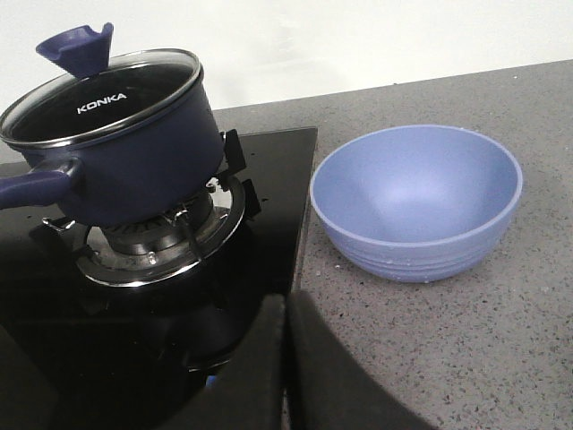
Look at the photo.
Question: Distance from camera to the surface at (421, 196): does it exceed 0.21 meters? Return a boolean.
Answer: true

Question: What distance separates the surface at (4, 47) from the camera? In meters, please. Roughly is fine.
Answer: 0.65 meters

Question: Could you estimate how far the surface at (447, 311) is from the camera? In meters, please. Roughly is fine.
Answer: 0.31 meters

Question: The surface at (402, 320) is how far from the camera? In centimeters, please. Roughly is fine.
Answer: 32 centimeters

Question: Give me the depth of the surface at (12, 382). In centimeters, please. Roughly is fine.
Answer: 34 centimeters

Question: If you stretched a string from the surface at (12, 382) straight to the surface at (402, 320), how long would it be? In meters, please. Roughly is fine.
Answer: 0.30 meters

